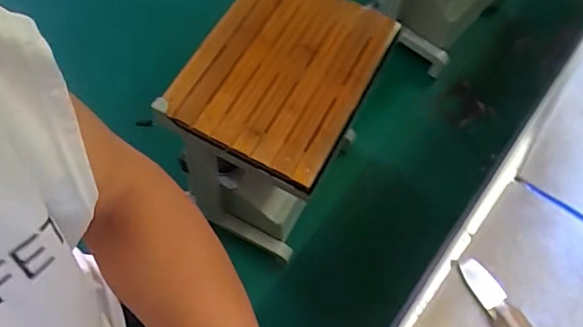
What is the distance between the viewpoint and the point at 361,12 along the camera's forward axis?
0.904m

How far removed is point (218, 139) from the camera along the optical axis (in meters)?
0.772

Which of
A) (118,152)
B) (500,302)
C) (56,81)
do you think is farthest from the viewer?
(500,302)

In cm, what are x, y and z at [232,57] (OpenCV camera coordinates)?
(-10.5, -18.7, 87.9)

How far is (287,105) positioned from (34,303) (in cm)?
58.6

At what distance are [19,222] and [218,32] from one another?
67.5cm

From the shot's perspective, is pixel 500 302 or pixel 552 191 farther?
pixel 552 191

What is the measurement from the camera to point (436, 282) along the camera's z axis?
0.444 m

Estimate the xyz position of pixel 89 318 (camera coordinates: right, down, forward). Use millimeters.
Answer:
(-154, 119, 371)

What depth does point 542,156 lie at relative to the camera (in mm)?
498

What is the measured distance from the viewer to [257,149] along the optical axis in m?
0.783

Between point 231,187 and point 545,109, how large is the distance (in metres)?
0.622

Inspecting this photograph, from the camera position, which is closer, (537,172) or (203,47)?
(537,172)

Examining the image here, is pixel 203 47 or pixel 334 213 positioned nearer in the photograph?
pixel 203 47

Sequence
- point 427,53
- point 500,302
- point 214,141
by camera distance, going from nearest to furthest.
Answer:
point 500,302, point 214,141, point 427,53

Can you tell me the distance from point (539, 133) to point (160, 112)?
52.6 cm

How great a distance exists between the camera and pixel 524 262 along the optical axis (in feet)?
1.481

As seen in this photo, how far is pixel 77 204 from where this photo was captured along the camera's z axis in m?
0.307

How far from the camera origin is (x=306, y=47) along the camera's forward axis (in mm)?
866

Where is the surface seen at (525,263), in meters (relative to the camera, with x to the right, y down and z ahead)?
(0.210, 0.090, 0.451)

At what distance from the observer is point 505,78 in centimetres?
136.5

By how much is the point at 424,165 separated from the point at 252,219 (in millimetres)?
641

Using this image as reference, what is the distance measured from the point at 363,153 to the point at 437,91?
0.294 meters
